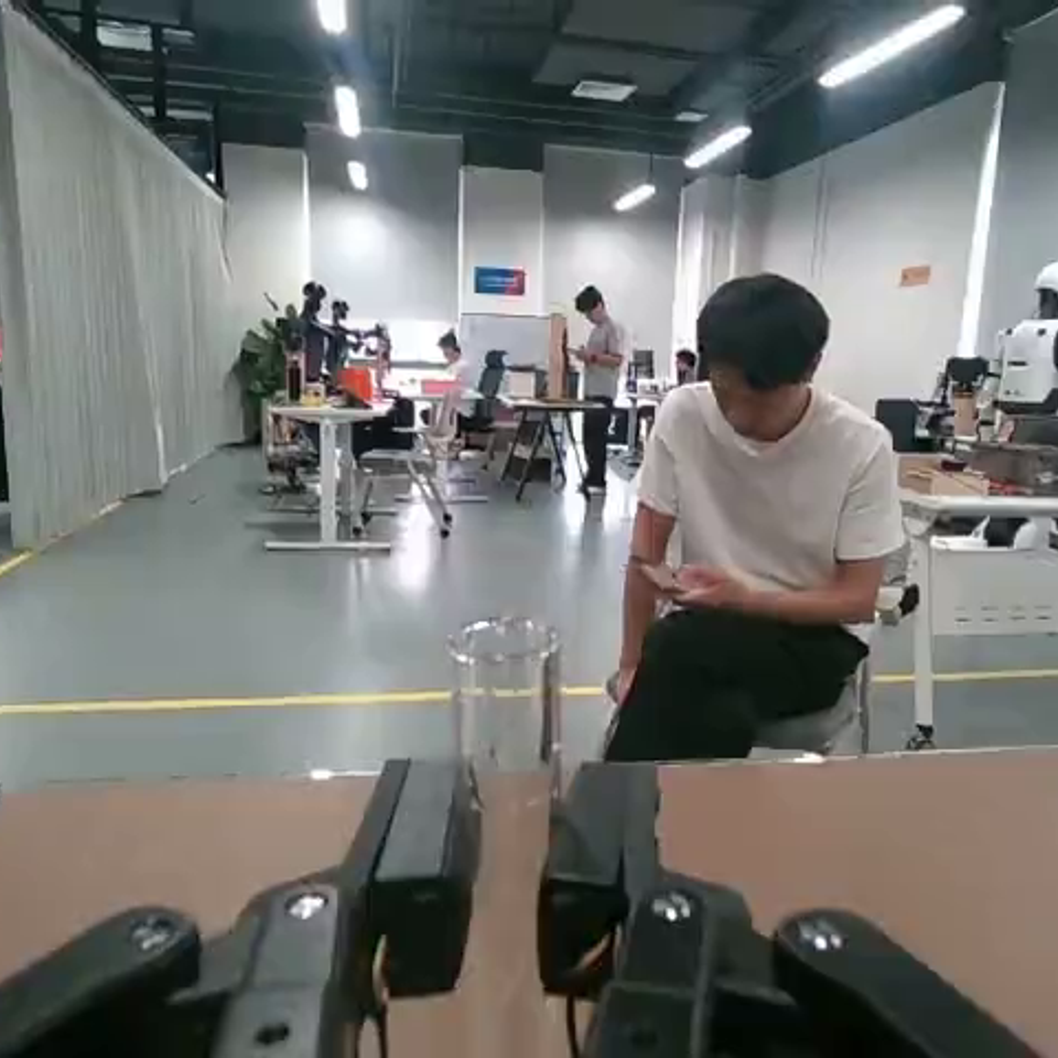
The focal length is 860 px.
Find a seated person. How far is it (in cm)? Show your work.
Pixel: (754, 532)
Opposite edges: (637, 509), (901, 548)
Size in pixels = sqrt((901 - 637)^2 + (548 - 509)^2) = 267 px
True size ≈ 46.9 cm
Distance = focal length * true size / size in pixels = 860 * 46.9 / 267 = 151.1 cm
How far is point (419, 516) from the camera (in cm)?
529.8
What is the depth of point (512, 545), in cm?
470.6
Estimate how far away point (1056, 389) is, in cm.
352.2
